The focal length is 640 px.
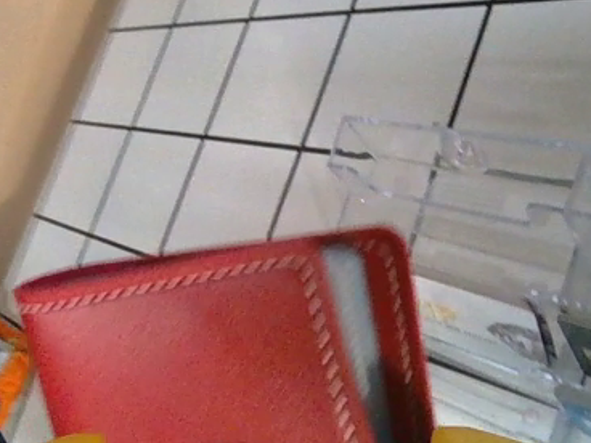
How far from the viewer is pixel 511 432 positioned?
11.18 inches

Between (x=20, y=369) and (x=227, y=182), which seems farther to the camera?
(x=20, y=369)

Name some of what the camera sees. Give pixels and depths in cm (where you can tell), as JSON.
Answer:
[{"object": "card holder", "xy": [220, 402], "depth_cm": 11.4}, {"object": "clear plastic box", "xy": [493, 225]}]

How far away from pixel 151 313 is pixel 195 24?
1.540 ft

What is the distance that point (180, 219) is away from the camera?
18.41 inches

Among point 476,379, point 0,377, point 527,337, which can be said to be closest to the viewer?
point 527,337

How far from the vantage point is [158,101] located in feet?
1.756

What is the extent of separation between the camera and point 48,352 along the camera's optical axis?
0.123 m

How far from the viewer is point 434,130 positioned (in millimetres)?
357

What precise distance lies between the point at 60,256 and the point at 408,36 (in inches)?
13.79

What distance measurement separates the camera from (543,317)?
224 millimetres

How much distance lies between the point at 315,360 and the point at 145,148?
446 millimetres

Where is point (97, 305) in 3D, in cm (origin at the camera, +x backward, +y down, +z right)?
(-11.7, 1.6, -3.8)

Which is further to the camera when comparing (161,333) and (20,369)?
(20,369)

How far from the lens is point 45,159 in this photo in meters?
0.640

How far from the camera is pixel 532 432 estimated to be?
27.9 cm

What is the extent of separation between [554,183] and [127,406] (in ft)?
0.819

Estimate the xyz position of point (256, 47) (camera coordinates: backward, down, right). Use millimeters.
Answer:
(-479, -131, -30)
